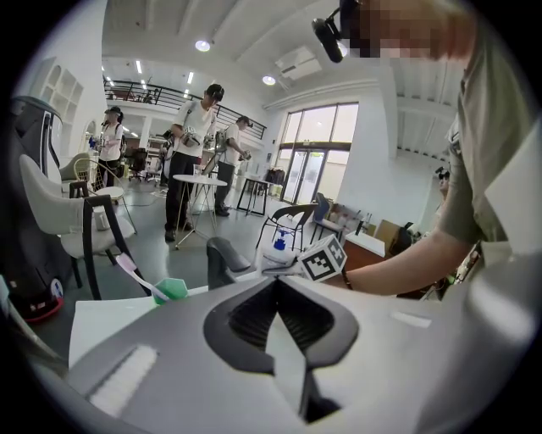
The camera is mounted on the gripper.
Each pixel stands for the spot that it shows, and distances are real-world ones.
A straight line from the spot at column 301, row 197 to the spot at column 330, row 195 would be 122 centimeters long.
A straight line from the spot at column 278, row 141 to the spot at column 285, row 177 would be 183 centimeters long.
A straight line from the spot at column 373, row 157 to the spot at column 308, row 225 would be 266 centimeters long.
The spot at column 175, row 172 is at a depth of 110 centimeters.
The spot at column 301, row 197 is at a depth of 496 centimeters.
